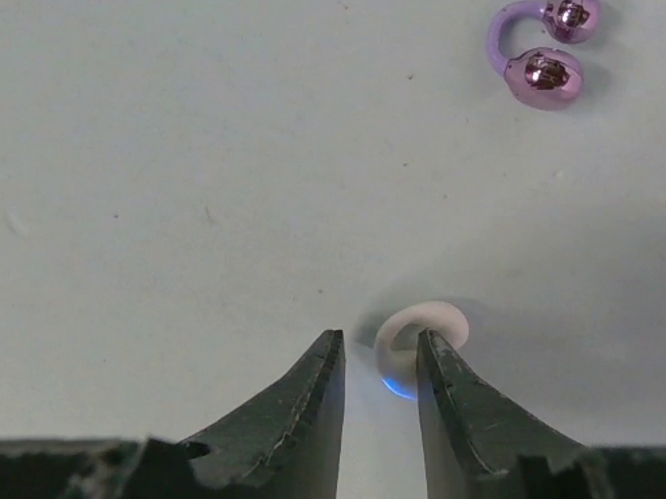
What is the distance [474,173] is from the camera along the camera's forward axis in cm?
15.2

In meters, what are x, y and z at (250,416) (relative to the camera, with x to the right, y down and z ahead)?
(-0.012, 0.026, 0.089)

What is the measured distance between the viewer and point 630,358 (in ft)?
0.56

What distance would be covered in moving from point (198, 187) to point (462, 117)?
6.9 cm

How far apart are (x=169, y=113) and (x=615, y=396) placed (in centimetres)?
15.3

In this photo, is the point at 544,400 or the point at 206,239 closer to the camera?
the point at 206,239

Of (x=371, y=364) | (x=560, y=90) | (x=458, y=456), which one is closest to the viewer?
(x=458, y=456)

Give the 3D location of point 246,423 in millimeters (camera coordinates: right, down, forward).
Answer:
(-13, 26, 86)

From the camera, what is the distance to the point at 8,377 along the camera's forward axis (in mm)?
151

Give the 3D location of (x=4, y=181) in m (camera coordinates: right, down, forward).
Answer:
(-0.075, -0.015, 0.140)

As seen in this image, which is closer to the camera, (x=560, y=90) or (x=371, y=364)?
(x=560, y=90)

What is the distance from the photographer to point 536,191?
0.15 metres

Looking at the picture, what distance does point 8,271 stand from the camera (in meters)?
0.14

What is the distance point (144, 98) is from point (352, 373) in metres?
0.09

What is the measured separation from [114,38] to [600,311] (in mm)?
148

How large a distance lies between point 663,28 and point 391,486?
150mm

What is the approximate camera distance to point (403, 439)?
168 mm

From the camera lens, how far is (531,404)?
17.1 centimetres

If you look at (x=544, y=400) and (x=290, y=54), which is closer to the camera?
(x=290, y=54)

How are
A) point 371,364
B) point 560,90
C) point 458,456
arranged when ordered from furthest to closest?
1. point 371,364
2. point 560,90
3. point 458,456

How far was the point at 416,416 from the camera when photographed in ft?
0.55

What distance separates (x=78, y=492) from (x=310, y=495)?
47mm

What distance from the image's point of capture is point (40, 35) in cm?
13.4
